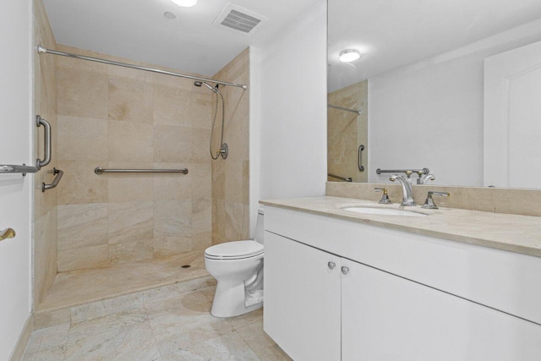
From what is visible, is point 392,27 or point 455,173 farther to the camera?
point 392,27

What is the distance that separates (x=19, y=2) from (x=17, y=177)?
894mm

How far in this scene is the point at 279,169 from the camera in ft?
7.34

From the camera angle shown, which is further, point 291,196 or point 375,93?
point 291,196

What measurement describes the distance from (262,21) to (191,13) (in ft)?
1.76

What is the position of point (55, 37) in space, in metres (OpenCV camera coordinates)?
(-1.92, -1.28, 2.35)

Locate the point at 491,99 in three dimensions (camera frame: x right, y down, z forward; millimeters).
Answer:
(936, -344, 1115)

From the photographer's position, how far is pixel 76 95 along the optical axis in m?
2.52

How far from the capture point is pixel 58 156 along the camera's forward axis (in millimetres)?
2457

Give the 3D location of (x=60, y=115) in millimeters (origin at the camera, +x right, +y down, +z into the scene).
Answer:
(-1960, -607, 2457)

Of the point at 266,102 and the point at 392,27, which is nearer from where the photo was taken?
the point at 392,27

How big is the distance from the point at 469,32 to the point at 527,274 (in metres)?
1.12

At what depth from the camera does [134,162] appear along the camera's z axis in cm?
282

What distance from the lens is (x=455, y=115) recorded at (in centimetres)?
122

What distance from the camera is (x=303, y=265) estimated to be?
3.96 ft

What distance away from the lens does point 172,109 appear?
118 inches

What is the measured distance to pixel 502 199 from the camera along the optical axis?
107cm

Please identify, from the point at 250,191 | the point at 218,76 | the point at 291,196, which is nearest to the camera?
the point at 291,196

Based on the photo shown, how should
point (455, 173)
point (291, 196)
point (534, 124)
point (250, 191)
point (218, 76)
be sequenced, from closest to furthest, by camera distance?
point (534, 124)
point (455, 173)
point (291, 196)
point (250, 191)
point (218, 76)

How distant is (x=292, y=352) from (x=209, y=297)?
1.06 metres

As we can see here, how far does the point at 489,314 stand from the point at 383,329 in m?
0.32

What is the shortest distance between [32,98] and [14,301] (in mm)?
1141

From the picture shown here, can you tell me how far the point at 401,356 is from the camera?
0.81 meters
